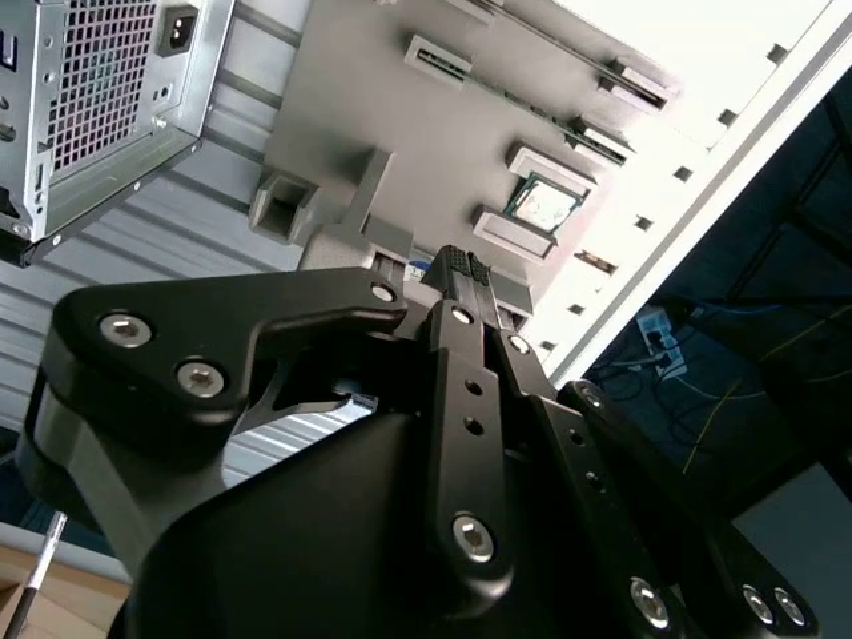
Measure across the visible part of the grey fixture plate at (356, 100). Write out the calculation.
Real size ≈ 21.4 cm
Opposite edges: (291, 69), (606, 191)
Size in pixels = √((606 - 291)² + (191 - 69)²) = 338 px
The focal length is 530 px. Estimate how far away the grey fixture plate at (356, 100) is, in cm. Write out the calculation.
Distance = focal length × real size / size in pixels = 530 × 21.4 / 338 = 33.6 cm
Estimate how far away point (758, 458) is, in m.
1.564
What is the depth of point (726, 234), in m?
1.183
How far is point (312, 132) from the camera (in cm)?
33.6
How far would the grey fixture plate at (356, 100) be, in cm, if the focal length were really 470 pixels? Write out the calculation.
Distance = focal length × real size / size in pixels = 470 × 21.4 / 338 = 29.8 cm
